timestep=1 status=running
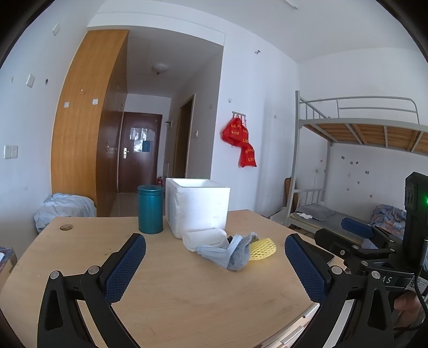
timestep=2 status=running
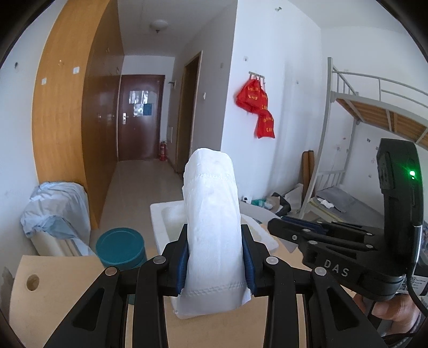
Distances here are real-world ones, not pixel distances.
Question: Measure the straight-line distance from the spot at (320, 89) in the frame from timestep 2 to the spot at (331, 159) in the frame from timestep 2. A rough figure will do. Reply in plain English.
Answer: Approximately 4 feet.

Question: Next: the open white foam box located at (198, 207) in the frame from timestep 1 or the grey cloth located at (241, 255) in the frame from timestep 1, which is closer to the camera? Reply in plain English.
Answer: Going with the grey cloth.

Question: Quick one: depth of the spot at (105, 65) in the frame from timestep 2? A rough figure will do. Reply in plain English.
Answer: It's 4 feet away.

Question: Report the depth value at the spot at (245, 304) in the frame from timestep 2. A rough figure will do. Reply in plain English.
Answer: The spot at (245, 304) in the frame from timestep 2 sits about 1 foot away.

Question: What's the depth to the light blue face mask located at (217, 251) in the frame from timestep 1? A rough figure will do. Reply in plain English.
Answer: Roughly 1 foot from the viewpoint.

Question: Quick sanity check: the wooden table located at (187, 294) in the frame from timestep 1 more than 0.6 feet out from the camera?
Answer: Yes

